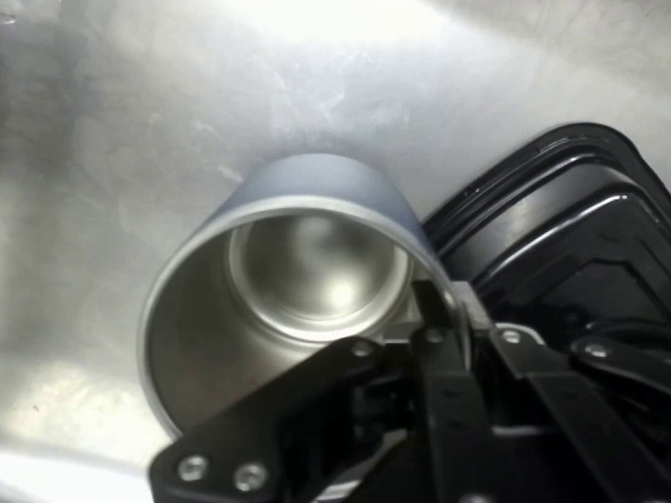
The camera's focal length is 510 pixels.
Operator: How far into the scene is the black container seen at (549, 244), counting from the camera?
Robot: about 21 cm
